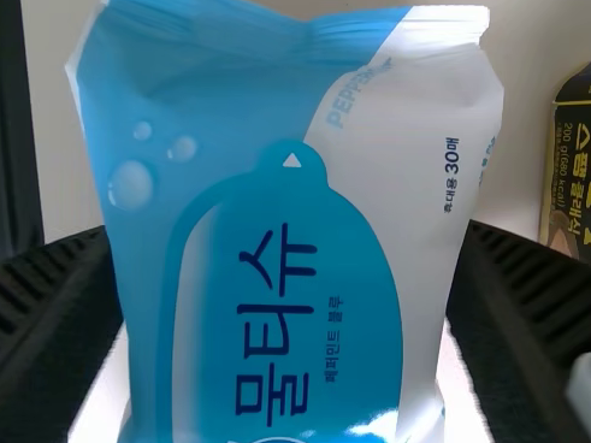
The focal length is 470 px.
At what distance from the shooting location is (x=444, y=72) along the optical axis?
83 mm

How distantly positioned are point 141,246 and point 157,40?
36mm

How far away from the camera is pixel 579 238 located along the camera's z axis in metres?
0.122

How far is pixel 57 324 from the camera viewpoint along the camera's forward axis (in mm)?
82

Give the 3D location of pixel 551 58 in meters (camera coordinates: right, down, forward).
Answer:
(0.077, -0.049, 0.137)

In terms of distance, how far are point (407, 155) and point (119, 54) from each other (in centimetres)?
5.0

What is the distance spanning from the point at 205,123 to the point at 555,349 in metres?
0.064

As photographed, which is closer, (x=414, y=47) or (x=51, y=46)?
(x=414, y=47)

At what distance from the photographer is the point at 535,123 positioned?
140 mm

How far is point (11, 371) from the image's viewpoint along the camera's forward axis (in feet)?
0.236

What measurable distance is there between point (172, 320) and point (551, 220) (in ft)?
0.370

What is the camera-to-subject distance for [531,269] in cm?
9.0

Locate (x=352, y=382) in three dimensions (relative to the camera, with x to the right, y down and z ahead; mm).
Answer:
(10, 28, 82)

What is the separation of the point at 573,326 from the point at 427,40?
5.6 centimetres

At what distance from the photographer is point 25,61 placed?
0.432 ft

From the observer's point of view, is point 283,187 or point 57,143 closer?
point 283,187

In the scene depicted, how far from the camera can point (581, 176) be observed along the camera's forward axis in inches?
4.73

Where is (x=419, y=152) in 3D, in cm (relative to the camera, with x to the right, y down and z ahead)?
(2.1, -1.1, 7.7)

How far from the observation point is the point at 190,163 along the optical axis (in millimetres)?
74

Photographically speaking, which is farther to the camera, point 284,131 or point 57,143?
point 57,143

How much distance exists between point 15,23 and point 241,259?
0.105 m
